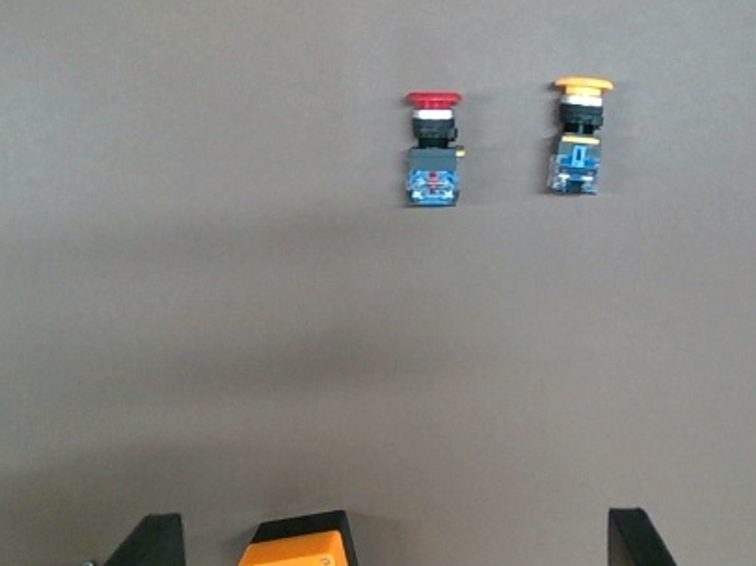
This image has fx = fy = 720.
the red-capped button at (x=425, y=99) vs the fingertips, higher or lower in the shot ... higher
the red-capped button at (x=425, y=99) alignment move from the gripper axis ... right by 0.002 m, up by 0.130 m
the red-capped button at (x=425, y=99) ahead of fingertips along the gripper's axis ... 0.334 m
